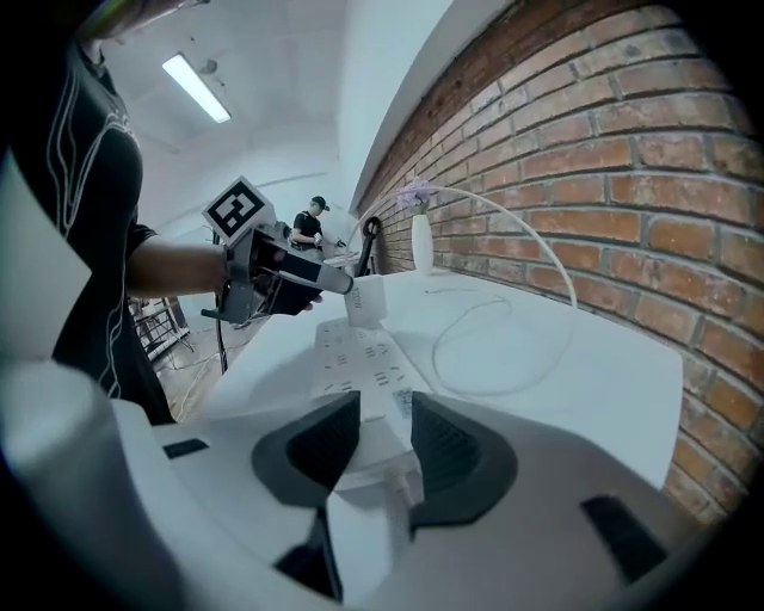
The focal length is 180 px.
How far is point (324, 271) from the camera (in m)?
0.20
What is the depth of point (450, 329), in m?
0.26
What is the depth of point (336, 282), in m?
0.20
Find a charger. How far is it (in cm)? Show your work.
Pixel: (368, 301)
Edges: (345, 305), (384, 300)
Size in the image = √((384 − 345)² + (305 − 300)²) = 39 px
Actual size ≈ 5.4 cm
Distance from the camera = focal length × actual size / size in the image = 180 × 5.4 / 39 = 24.9 cm
